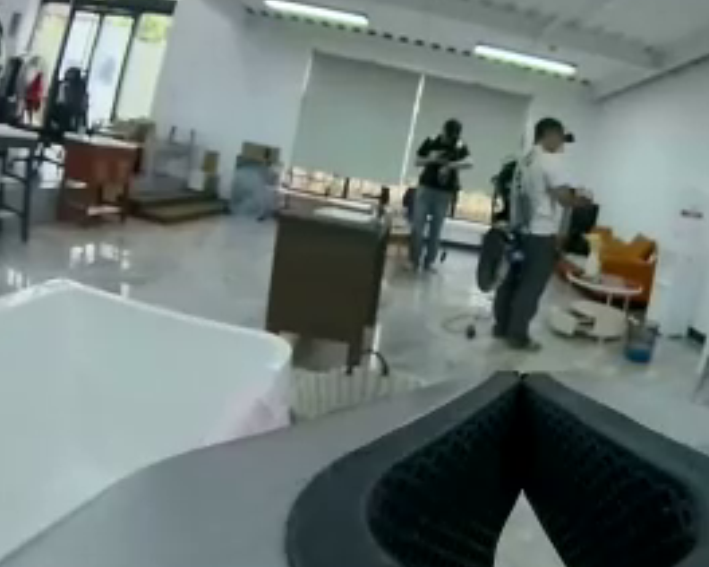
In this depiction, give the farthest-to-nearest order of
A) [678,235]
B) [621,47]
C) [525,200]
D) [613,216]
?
[613,216] → [621,47] → [678,235] → [525,200]

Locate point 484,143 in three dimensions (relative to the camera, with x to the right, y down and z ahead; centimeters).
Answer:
(168.2, -185.8, 504.9)

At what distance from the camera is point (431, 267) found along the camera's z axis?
4.651 metres

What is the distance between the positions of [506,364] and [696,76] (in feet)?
11.390

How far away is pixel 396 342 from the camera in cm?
263.2

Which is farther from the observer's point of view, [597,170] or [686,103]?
[597,170]

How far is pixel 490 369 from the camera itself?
2.336 metres

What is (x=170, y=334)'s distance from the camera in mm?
1156

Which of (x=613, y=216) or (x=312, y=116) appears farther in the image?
(x=312, y=116)

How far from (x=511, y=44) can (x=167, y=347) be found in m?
4.677

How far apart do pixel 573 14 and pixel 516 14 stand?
623 millimetres

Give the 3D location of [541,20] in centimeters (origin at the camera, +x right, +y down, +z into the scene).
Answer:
(178.9, -272.3, 330.1)

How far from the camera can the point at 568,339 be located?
2.791 metres

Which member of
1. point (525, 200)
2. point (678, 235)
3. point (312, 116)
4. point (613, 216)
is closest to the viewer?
point (525, 200)

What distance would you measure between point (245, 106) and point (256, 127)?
1.103 ft

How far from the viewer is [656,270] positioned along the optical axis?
3.000 m

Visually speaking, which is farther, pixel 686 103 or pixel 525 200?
pixel 686 103

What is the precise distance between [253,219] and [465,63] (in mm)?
3579

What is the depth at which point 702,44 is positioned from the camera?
233.6 centimetres

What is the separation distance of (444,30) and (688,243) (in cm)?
373.9

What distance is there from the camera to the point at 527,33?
11.107 ft

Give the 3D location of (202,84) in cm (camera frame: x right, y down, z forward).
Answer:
(-224.6, -257.2, 541.6)

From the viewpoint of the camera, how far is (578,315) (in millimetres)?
2851
